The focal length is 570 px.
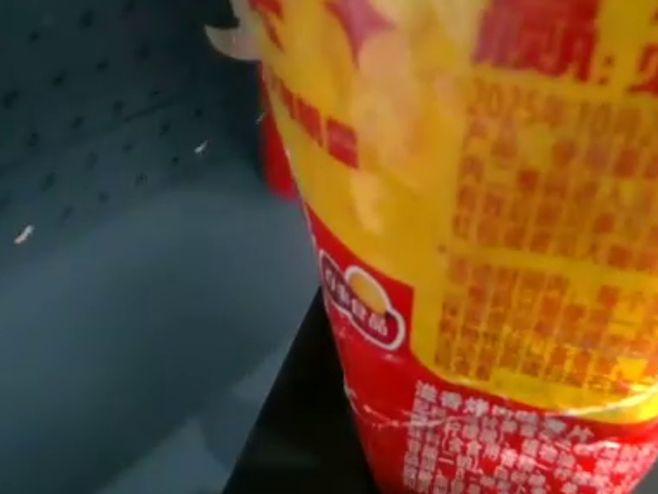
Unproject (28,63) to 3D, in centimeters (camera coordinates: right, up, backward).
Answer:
(-14.2, 8.7, -29.1)

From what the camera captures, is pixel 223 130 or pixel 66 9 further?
pixel 223 130

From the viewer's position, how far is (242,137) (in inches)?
16.13

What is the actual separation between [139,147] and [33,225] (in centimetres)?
7.2

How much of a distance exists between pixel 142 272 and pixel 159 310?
2.9 cm

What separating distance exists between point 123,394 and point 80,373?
24mm

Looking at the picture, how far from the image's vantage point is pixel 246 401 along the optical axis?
0.269 m

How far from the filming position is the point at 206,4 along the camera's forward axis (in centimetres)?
34.3

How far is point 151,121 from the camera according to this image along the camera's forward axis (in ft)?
1.160

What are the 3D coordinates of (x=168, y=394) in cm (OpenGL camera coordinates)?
(-7.5, -7.0, -27.4)

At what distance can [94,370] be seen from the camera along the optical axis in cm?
28.2

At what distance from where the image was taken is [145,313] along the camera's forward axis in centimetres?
30.2

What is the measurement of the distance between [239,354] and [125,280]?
0.081m

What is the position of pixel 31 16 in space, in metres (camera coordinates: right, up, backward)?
(-0.136, 0.106, -0.283)

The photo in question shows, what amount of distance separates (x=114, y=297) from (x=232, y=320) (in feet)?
0.208

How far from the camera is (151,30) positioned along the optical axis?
327 mm

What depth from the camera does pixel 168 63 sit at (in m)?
0.343

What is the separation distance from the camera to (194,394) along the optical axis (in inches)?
10.76

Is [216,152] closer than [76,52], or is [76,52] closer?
[76,52]

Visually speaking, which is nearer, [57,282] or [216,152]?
[57,282]

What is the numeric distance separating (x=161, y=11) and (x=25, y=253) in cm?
15.2
